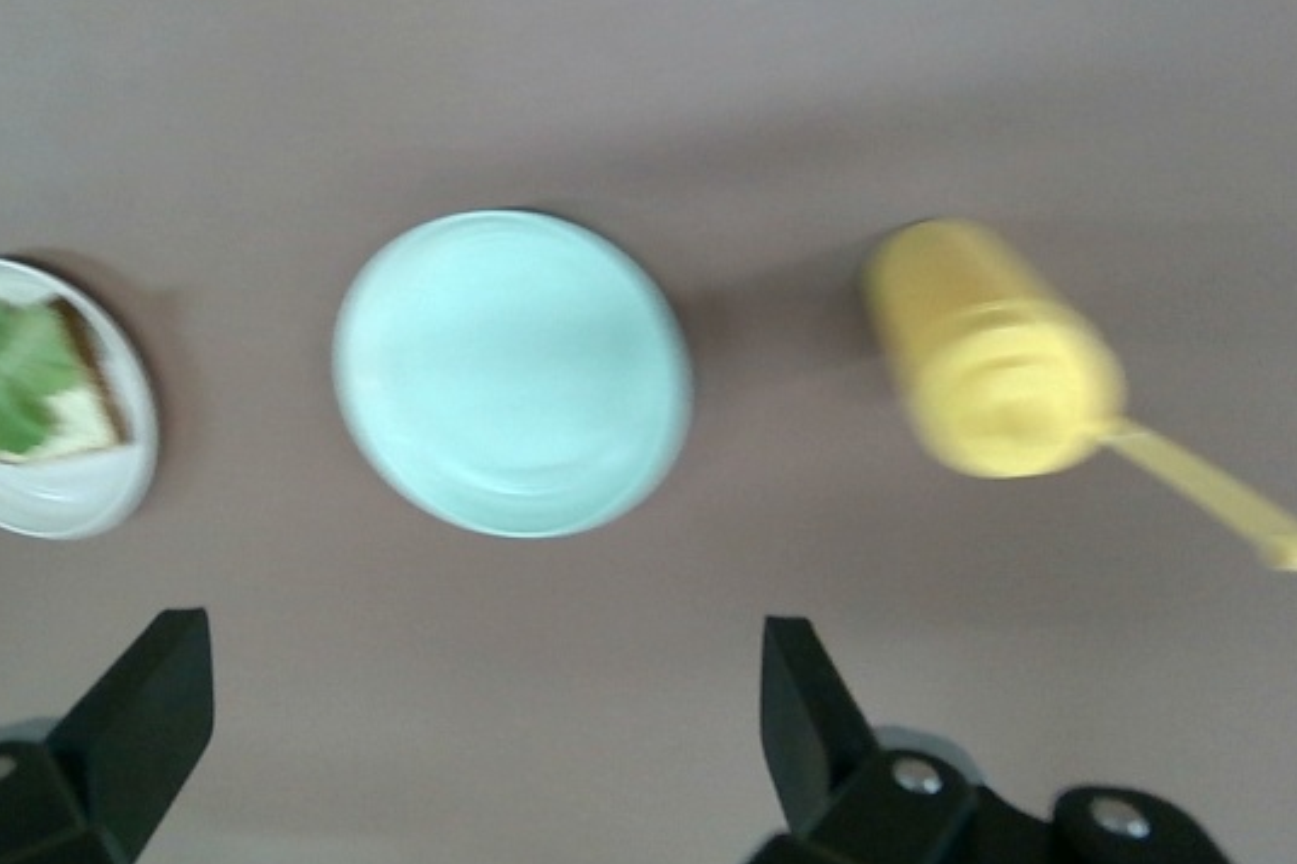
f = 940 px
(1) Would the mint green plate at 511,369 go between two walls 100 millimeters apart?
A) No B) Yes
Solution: A
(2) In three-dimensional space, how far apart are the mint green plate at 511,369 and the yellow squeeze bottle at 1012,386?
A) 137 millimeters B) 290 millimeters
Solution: B
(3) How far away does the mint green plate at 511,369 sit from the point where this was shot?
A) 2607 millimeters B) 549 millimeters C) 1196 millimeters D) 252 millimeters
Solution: B
